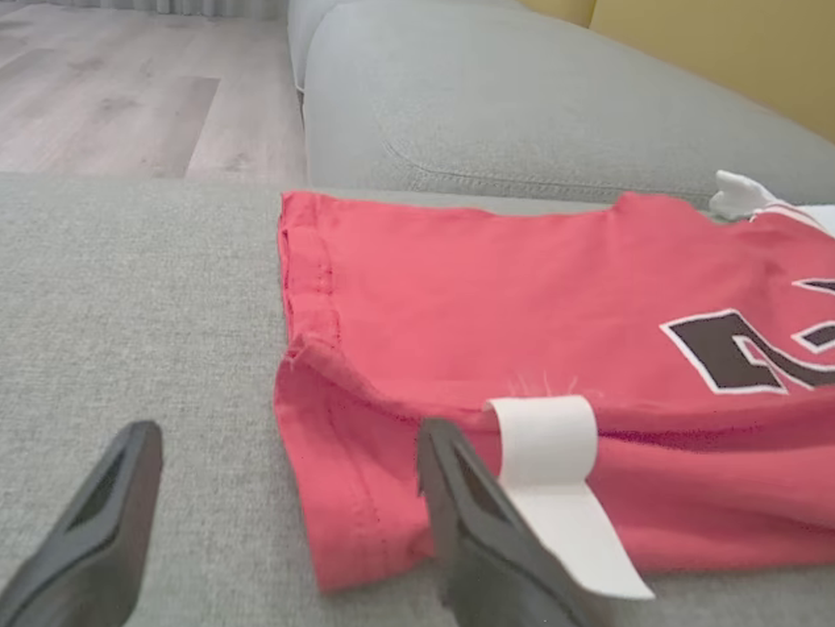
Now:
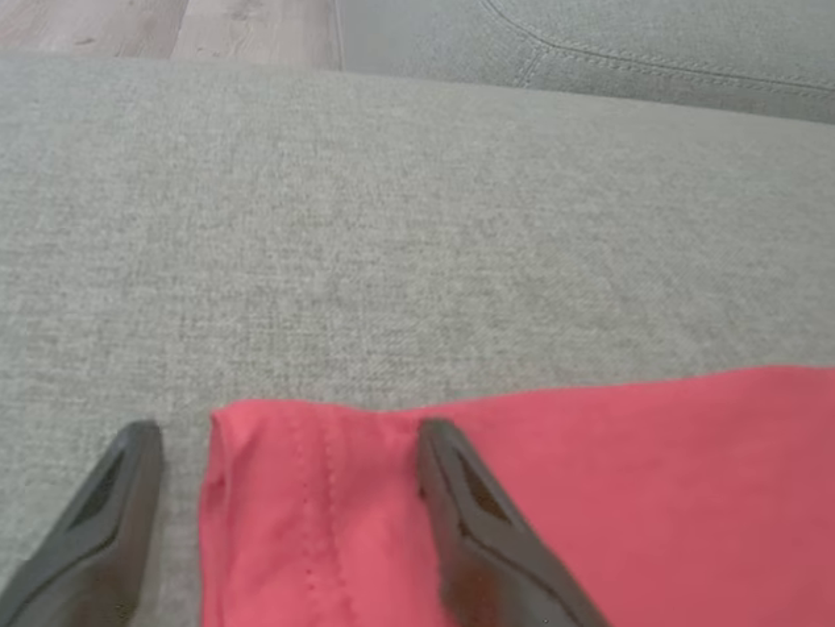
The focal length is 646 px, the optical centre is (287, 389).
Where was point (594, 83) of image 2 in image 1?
[457, 193]
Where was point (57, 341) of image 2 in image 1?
[111, 271]
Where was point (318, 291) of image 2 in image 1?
[228, 256]
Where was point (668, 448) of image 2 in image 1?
[366, 297]
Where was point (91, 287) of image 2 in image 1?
[125, 255]
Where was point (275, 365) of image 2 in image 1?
[205, 277]
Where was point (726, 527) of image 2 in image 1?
[378, 316]
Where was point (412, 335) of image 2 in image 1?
[268, 269]
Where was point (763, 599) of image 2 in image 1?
[383, 332]
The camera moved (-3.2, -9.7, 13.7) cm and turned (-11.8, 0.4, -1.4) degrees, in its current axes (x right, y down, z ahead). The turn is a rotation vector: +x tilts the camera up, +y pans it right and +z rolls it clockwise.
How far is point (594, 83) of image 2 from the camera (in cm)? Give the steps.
Same point in image 1: (457, 193)
Lens distortion: small
With the camera's turn undone = (457, 193) rotated by (11.8, -0.4, 1.4) degrees = (474, 41)
Disparity in x = 474 - 594 = -120 px
Pixels from centre = 474 - 287 = 187 px
Depth = (focal length * move right - pixels from centre * move ahead) / disparity = (646 * (-3.2) - 187 * 13.7) / (-120) = (-2067.2 - 2561.9) / (-120) = -4629.1 / (-120) = 38.6 cm
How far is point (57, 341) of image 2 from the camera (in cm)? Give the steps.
Same point in image 1: (111, 271)
Lens distortion: small
With the camera's turn undone = (111, 271) rotated by (11.8, -0.4, 1.4) degrees = (100, 121)
Disparity in y = 121 - 341 = -220 px
Pixels from centre = 121 - 389 = -268 px
Depth = (focal length * move down - pixels from centre * move ahead) / disparity = (646 * (-9.7) - (-268) * 13.7) / (-220) = (-6266.2 - (-3671.6)) / (-220) = -2594.6 / (-220) = 11.8 cm
